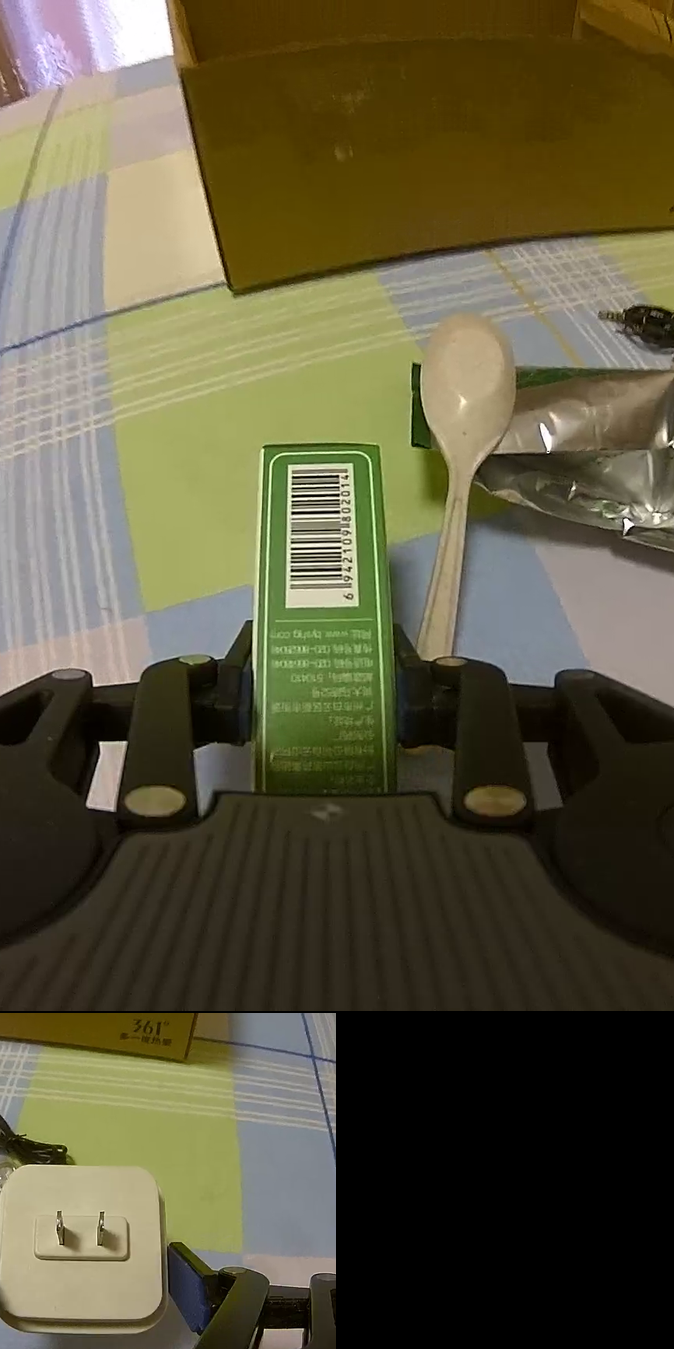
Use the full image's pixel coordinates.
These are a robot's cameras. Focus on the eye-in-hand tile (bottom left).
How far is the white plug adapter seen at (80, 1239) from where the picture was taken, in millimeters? 121 millimeters
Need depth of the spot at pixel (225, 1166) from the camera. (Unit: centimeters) 26.9 centimeters
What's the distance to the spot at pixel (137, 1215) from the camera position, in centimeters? 12.7 centimeters
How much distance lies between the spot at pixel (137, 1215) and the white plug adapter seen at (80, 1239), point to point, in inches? 0.7 inches
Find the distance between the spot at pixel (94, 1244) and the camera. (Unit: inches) 4.8 inches
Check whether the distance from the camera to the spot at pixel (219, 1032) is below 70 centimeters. yes
